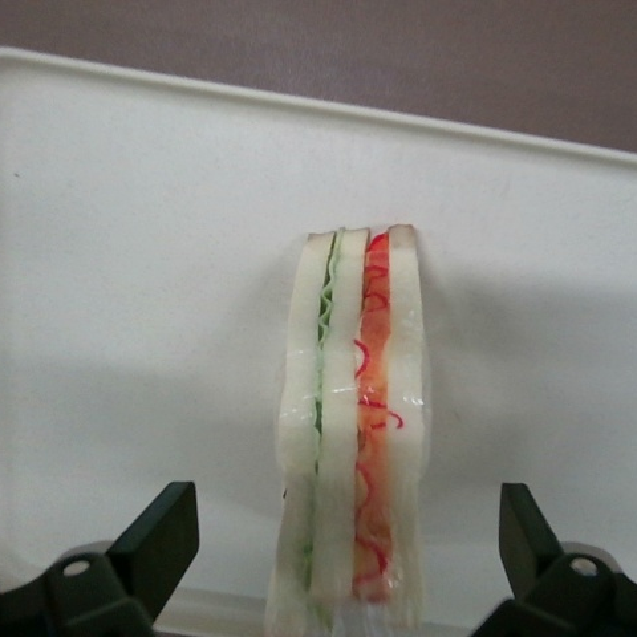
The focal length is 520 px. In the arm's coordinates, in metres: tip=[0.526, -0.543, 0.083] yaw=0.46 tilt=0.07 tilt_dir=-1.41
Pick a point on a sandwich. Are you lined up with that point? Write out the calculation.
Sandwich: pixel (356, 438)
Where the gripper would land: (352, 490)
Offset right in the image ≈ 0.001 m
Offset up in the image ≈ 0.014 m
Image right, in the arm's axes = (cos(yaw), sin(yaw)) = (cos(0.46), sin(0.46)) = (0.896, 0.444)
Image up, in the arm's axes = (-sin(yaw), cos(yaw)) = (-0.444, 0.896)
Move = offset right × image right + offset up × image up = 0.001 × (0.896, 0.444) + 0.014 × (-0.444, 0.896) = (-0.005, 0.013) m
New position = tip + move = (0.526, -0.543) + (-0.005, 0.013) = (0.521, -0.530) m
Distance to move = √((-0.005)² + 0.013²) = 0.014 m
Lined up (within 0.02 m)? 0.014 < 0.02, so yes
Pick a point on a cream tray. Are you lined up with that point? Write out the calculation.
Cream tray: pixel (587, 319)
Where the gripper would land: (352, 490)
Offset right in the image ≈ 0.100 m
Offset up in the image ≈ 0.037 m
Image right, in the arm's axes = (cos(yaw), sin(yaw)) = (cos(0.46), sin(0.46)) = (0.896, 0.444)
Image up, in the arm's axes = (-sin(yaw), cos(yaw)) = (-0.444, 0.896)
Move = offset right × image right + offset up × image up = 0.100 × (0.896, 0.444) + 0.037 × (-0.444, 0.896) = (0.073, 0.078) m
New position = tip + move = (0.526, -0.543) + (0.073, 0.078) = (0.599, -0.465) m
Distance to move = √(0.073² + 0.078²) = 0.107 m
Lined up (within 0.02 m)? 0.107 ≥ 0.02, so no
